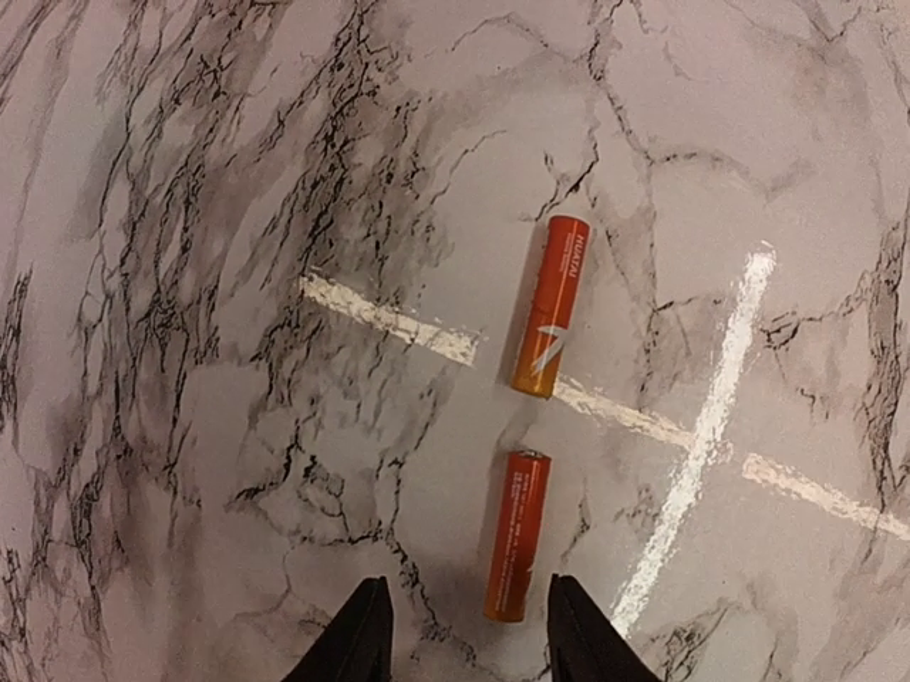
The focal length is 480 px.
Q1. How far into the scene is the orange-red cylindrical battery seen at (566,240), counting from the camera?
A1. It's roughly 10.8 cm from the lens.

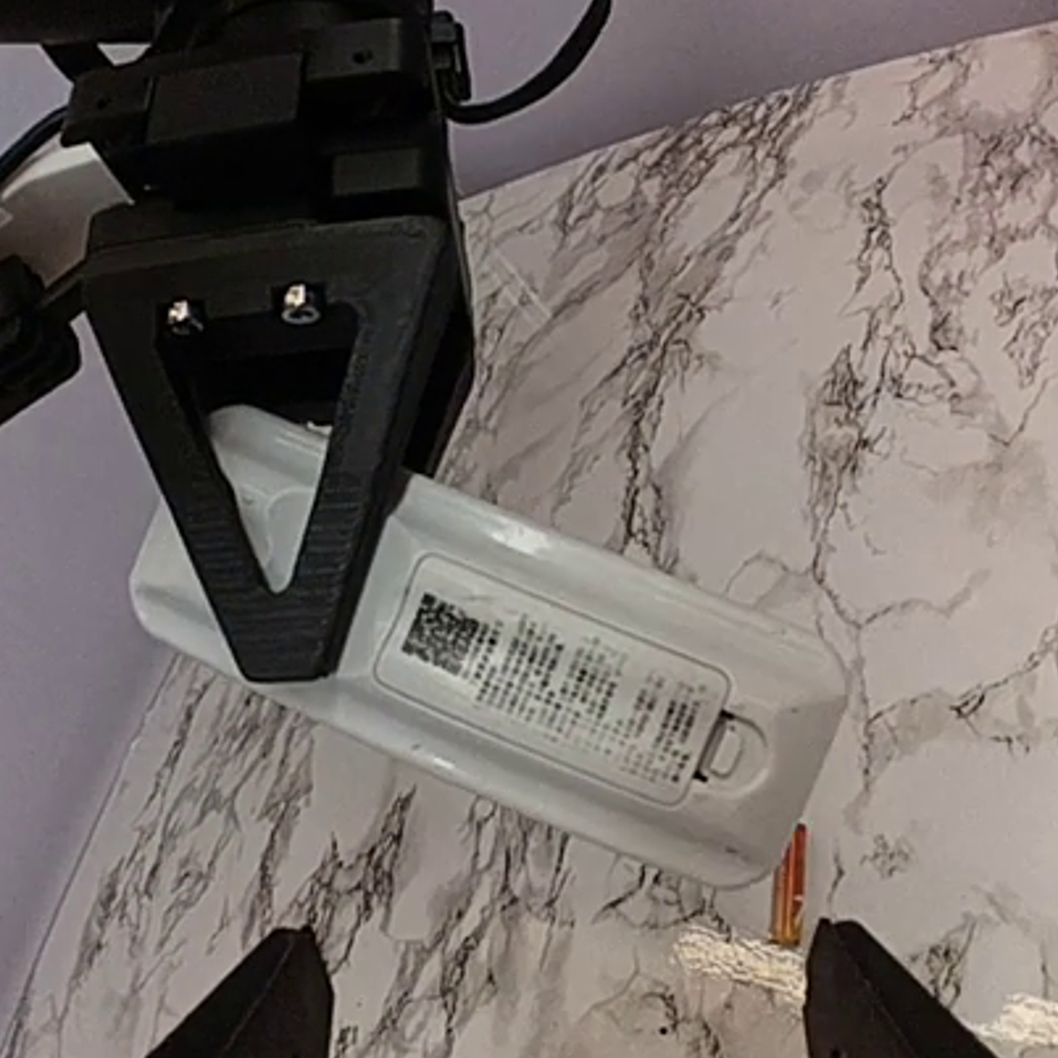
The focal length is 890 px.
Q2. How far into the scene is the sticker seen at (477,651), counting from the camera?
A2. It's roughly 14.5 cm from the lens.

